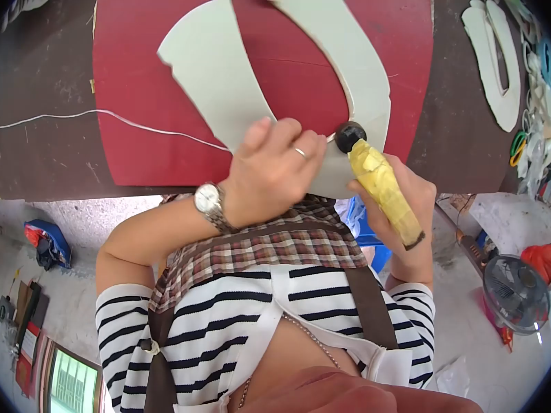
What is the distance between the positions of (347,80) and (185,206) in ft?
0.755

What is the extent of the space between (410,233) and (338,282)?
0.302 feet

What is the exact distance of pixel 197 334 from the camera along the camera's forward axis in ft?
0.481

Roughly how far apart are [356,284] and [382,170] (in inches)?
4.53

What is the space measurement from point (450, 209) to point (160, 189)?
1.883 metres

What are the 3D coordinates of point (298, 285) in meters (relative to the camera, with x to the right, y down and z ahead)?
(0.022, 0.076, 0.196)

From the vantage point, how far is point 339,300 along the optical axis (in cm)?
18.7

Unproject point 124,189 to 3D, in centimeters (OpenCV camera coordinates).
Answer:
(-22.0, -2.4, 25.2)

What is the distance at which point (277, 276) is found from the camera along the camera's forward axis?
197 mm

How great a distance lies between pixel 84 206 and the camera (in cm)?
97.2

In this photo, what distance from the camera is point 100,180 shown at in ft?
0.769

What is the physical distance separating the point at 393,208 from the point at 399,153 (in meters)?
0.144

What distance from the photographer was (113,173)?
8.74 inches

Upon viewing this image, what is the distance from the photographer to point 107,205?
1.006 m

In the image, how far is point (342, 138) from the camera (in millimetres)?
211

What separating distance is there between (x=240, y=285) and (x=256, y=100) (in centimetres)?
16.1

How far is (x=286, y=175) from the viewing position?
0.584ft

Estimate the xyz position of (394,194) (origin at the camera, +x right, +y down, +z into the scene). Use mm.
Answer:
(91, -9, 143)
